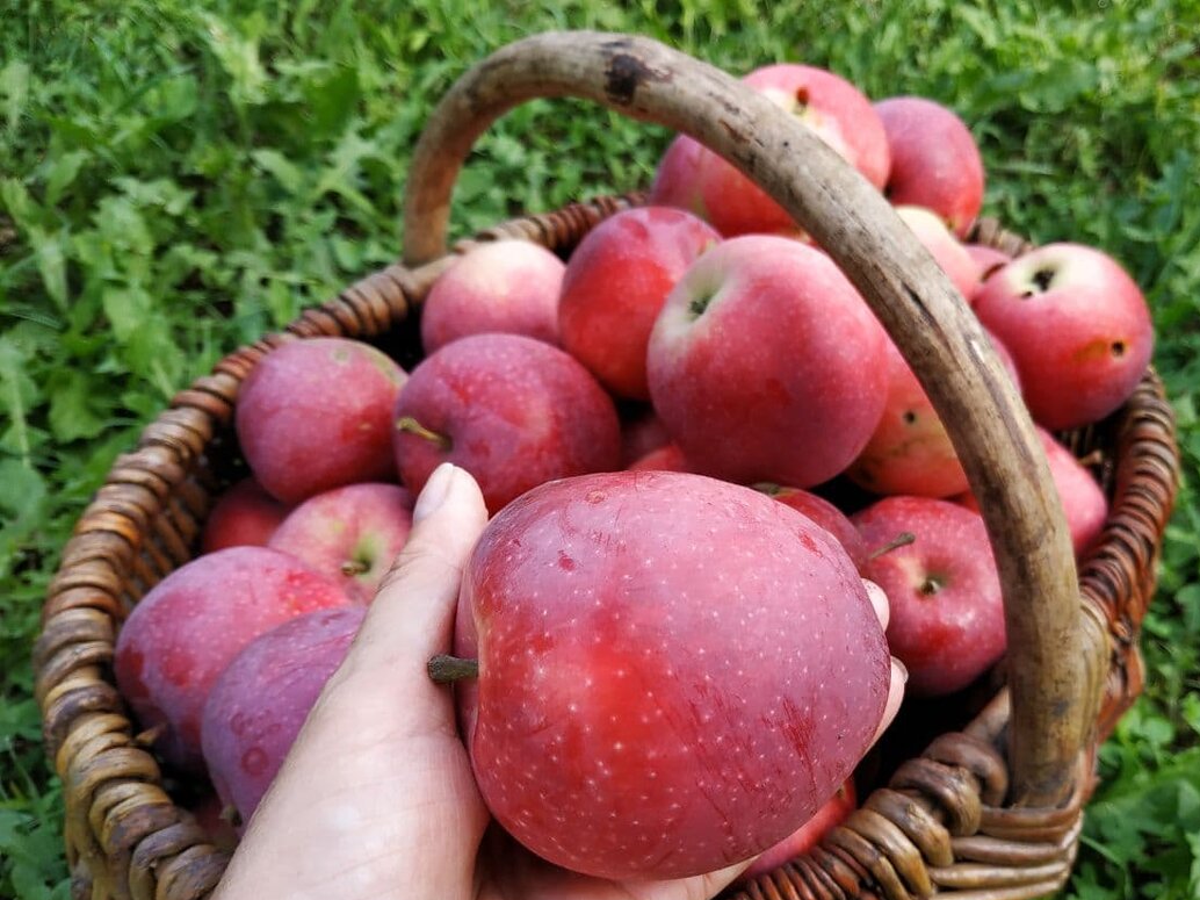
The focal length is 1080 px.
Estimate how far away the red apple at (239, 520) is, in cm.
37.9
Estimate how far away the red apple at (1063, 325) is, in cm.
38.6
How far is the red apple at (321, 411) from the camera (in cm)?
36.6
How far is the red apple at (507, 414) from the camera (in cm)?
33.2
